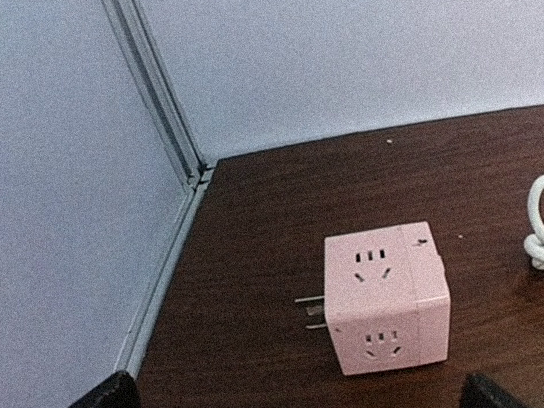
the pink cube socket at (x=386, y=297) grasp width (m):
0.058
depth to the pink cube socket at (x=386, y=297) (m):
0.172
